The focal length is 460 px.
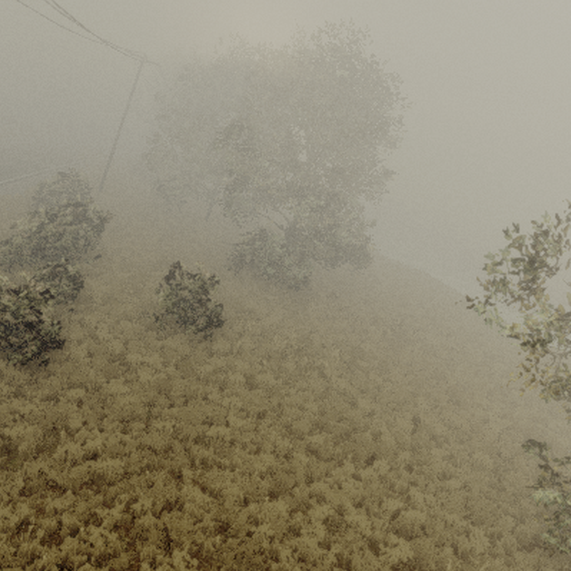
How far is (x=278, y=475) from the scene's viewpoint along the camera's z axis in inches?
456

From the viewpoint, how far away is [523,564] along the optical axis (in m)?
11.0

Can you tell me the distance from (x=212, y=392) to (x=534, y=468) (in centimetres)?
1087

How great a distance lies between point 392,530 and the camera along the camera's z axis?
11.5 meters

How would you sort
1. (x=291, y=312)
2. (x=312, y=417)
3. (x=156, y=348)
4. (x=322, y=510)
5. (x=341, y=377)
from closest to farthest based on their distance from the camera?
1. (x=322, y=510)
2. (x=312, y=417)
3. (x=156, y=348)
4. (x=341, y=377)
5. (x=291, y=312)

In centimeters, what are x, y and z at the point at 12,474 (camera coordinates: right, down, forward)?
(-567, 391, 994)

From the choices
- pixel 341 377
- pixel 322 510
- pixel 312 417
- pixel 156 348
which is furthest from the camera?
pixel 341 377

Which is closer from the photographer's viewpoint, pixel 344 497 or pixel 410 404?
pixel 344 497

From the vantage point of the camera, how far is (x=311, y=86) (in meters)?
25.9

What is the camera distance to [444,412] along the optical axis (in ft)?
56.5

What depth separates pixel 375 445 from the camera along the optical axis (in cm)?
1419

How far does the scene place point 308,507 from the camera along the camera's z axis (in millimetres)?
11615

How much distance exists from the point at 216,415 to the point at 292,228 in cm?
1793

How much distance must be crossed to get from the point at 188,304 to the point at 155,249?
11.0 meters

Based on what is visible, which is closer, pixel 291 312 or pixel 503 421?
pixel 503 421

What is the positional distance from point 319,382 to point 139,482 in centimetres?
784

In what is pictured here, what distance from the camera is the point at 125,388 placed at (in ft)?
44.4

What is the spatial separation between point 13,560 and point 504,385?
20994 mm

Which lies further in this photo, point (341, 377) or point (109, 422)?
point (341, 377)

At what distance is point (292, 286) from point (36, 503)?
18061mm
